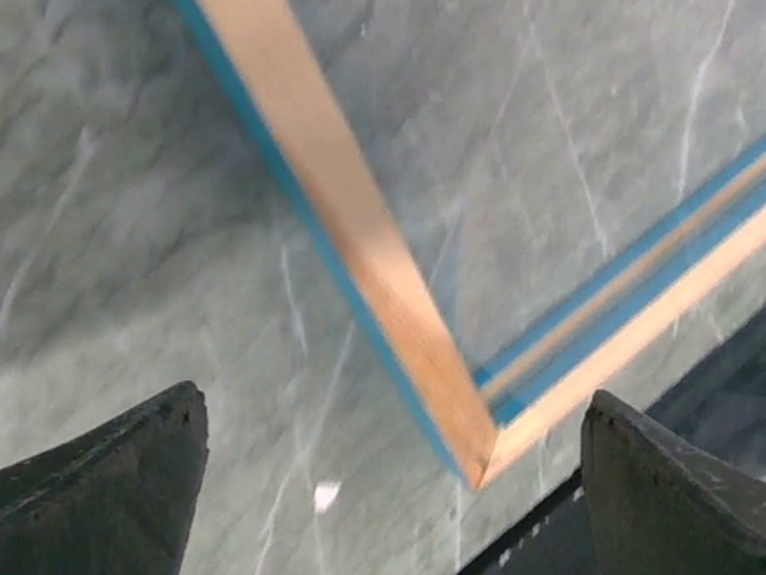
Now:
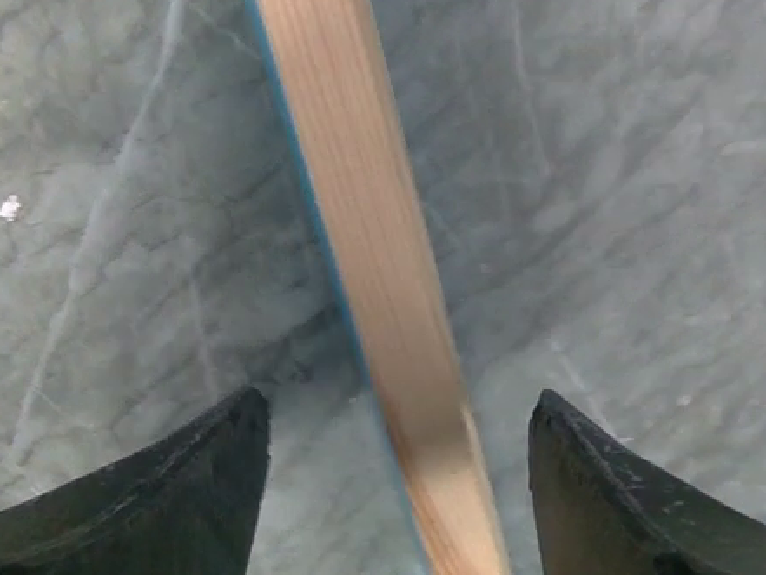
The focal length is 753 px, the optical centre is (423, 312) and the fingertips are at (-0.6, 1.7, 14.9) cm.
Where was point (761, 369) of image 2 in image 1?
[669, 70]
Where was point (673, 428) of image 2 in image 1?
[604, 116]
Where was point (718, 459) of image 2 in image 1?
[632, 155]
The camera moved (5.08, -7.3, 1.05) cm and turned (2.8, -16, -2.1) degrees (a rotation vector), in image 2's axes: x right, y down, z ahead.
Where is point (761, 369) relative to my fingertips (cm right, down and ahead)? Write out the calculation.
Match in image 1: (669, 70)
Lens distortion: small
With the camera's turn undone = (669, 70) rotated by (-2.8, 16, 2.1) degrees = (936, 92)
Parallax in y = 92 − 369 = -277 px
Pixels from centre = 92 − 312 = -220 px
Depth = (focal length × move down − pixels from centre × move ahead) ÷ parallax = (753 × (-7.3) − (-220) × 1.05) ÷ (-277) = (-5496.9 − (-231)) ÷ (-277) = -5265.9 ÷ (-277) = 19.0 cm
Right of the camera = (x − centre x) × depth ÷ focal length = (761 − 423) × 19.0 ÷ 753 = 8.5 cm
Down from the camera = (y − centre y) × depth ÷ focal length = (369 − 312) × 19.0 ÷ 753 = 1.4 cm
Offset = (right, down, depth) − fingertips = (8.5, 1.4, 19.0) − (-0.6, 1.7, 14.9) = (9.1, -0.3, 4.1) cm
Would closing now pinch that exact spot? no
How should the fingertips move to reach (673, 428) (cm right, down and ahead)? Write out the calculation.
Match in image 1: (604, 116)
Lens distortion: small
With the camera's turn undone = (604, 116) rotated by (-2.8, 16, 2.1) degrees = (853, 146)
Parallax in y = 146 − 428 = -282 px
Pixels from centre = 146 − 312 = -166 px
Depth = (focal length × move down − pixels from centre × move ahead) ÷ parallax = (753 × (-7.3) − (-166) × 1.05) ÷ (-282) = (-5496.9 − (-174.3)) ÷ (-282) = -5322.6 ÷ (-282) = 18.9 cm
Right of the camera = (x − centre x) × depth ÷ focal length = (673 − 423) × 18.9 ÷ 753 = 6.3 cm
Down from the camera = (y − centre y) × depth ÷ focal length = (428 − 312) × 18.9 ÷ 753 = 2.9 cm
Offset = (right, down, depth) − fingertips = (6.3, 2.9, 18.9) − (-0.6, 1.7, 14.9) = (6.9, 1.2, 4.0) cm
Would closing now pinch that exact spot? no
